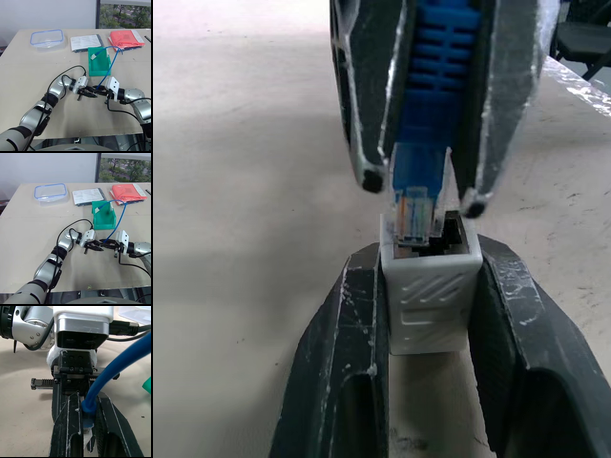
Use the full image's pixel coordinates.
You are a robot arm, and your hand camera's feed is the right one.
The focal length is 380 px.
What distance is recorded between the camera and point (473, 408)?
0.270 feet

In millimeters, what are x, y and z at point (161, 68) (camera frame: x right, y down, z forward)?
(-125, -91, 214)

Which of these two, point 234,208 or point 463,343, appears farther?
point 234,208

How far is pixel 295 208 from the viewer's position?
0.130 meters

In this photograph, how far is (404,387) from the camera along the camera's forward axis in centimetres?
8.5

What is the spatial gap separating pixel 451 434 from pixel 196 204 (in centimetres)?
10.7

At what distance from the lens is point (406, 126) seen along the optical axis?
0.221 feet

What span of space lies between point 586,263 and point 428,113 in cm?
7.9

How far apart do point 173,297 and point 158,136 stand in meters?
0.092

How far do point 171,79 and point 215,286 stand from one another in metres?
0.154

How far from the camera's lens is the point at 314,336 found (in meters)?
0.067

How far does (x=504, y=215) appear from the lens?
12.7 cm

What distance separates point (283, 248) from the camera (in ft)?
0.381

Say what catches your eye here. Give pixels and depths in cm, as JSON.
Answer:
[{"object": "white coupler", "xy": [430, 287], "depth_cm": 8.1}]

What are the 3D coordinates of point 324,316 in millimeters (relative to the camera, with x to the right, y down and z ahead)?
(-11, 16, 70)

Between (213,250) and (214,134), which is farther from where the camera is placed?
(214,134)

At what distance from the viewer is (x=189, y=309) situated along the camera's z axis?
9.9 cm

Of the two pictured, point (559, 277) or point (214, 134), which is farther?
point (214, 134)
